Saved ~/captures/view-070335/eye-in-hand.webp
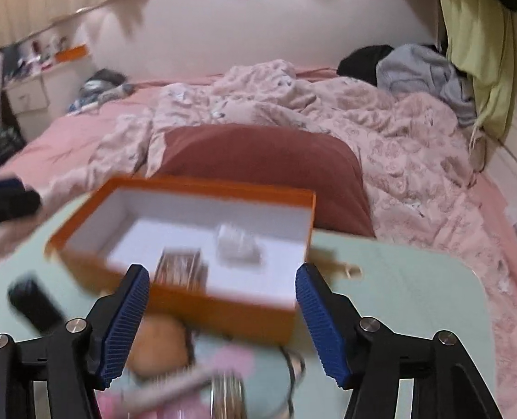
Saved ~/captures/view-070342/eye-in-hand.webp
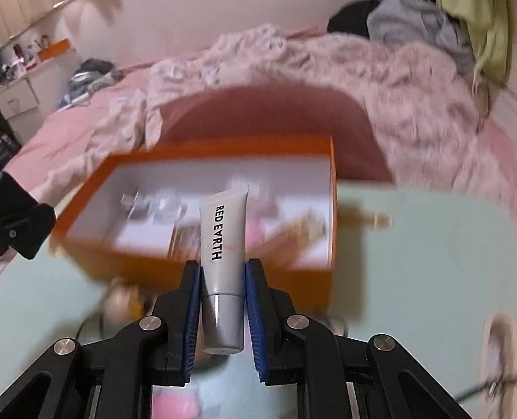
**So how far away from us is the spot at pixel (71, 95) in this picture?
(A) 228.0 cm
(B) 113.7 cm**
(B)

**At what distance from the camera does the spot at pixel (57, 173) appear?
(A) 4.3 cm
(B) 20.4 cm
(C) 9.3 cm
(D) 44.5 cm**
(D)

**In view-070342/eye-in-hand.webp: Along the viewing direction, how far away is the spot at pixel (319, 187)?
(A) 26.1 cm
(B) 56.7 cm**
(A)

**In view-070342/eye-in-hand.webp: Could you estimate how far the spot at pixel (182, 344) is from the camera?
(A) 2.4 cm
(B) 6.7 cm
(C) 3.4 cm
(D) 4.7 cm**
(B)

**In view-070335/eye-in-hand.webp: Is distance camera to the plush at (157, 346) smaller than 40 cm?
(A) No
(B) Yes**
(B)

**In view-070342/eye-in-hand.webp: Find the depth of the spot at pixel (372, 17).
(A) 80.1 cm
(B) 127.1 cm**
(A)

